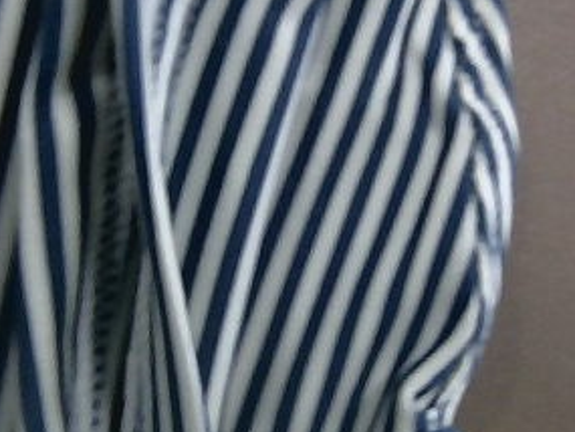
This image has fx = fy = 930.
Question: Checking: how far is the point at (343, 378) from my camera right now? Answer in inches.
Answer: 5.8 in.

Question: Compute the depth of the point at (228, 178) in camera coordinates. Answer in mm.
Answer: 146 mm.

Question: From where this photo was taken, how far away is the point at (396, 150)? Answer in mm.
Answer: 153 mm.

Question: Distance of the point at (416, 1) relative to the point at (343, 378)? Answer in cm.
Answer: 6.4 cm.

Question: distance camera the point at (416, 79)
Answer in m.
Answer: 0.155 m.

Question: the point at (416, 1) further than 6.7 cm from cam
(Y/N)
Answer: Y.

